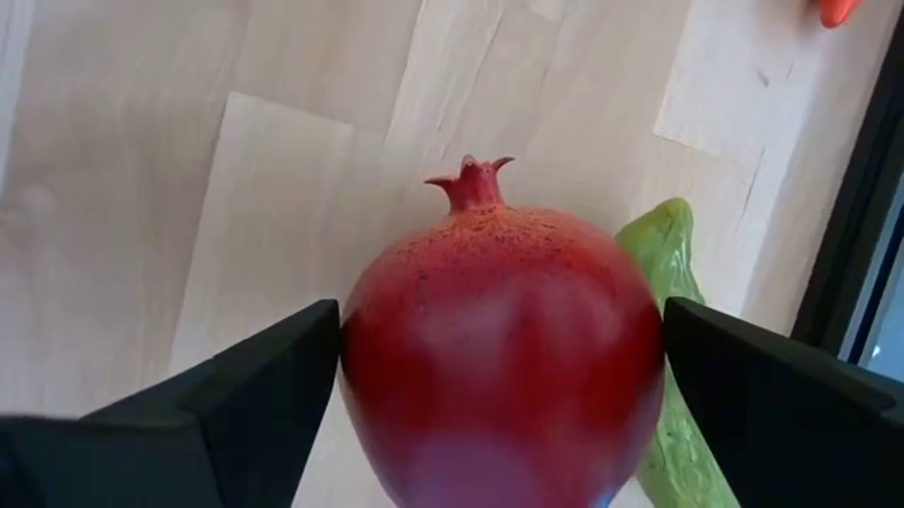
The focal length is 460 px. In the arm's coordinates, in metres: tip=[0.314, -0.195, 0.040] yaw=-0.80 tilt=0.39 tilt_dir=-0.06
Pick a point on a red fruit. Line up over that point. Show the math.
Red fruit: at (503, 357)
Where the gripper would land: (494, 329)
Gap right in the image ≈ -0.009 m
Gap up in the image ≈ 0.001 m
Image right, in the arm's axes = (cos(yaw), sin(yaw)) = (cos(-0.80), sin(-0.80)) = (0.697, -0.717)
Image up, in the arm's axes = (-sin(yaw), cos(yaw)) = (0.717, 0.697)
Move = gap right × image right + gap up × image up = -0.009 × (0.697, -0.717) + 0.001 × (0.717, 0.697) = (-0.006, 0.007) m
Target = tip + move = (0.314, -0.195) + (-0.006, 0.007) = (0.308, -0.188) m
Length of the move = √((-0.006)² + 0.007²) = 0.009 m
Lined up to begin with (within 0.02 m)? 0.009 < 0.02, so yes
